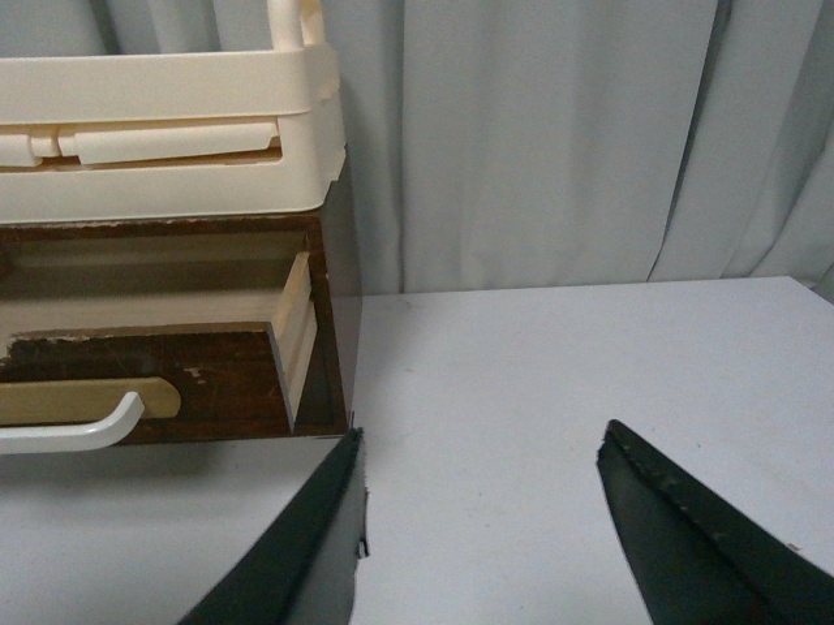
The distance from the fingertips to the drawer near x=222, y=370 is 8.1 inches.
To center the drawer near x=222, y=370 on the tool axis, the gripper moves 4.4 inches left and 3.6 inches down.
